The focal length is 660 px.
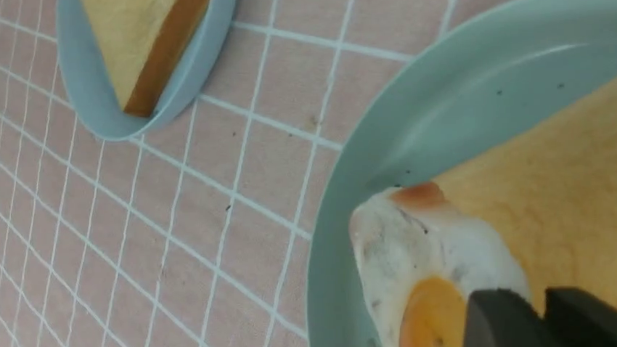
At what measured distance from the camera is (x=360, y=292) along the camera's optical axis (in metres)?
0.25

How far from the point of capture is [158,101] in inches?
14.88

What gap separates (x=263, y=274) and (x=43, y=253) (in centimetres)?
26.8

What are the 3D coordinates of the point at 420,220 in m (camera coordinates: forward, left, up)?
(0.152, -0.025, -0.011)

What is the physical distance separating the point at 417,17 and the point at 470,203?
0.316 feet

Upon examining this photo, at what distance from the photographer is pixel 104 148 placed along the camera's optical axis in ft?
1.41

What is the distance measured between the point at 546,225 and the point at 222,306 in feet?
0.66

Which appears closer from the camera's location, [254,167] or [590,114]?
[590,114]

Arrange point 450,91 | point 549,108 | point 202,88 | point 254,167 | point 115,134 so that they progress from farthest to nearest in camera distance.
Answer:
1. point 115,134
2. point 202,88
3. point 254,167
4. point 450,91
5. point 549,108

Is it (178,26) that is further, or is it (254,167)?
(178,26)

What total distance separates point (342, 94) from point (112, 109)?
7.34 inches

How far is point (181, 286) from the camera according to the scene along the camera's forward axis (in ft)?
1.16

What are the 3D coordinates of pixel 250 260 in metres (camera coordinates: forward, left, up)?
(0.310, 0.027, -0.041)

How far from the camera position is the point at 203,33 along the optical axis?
32.1 centimetres

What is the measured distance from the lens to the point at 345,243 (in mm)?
256

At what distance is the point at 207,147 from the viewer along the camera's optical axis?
0.34 metres

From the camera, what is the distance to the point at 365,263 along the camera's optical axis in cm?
17.1

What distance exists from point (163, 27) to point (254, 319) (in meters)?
0.16

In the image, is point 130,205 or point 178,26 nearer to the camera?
point 178,26

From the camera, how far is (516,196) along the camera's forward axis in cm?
16.7

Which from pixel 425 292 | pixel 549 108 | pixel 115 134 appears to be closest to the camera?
pixel 425 292

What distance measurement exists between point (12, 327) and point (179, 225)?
270mm

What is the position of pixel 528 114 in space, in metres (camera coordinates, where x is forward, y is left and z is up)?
(0.208, -0.068, 0.018)
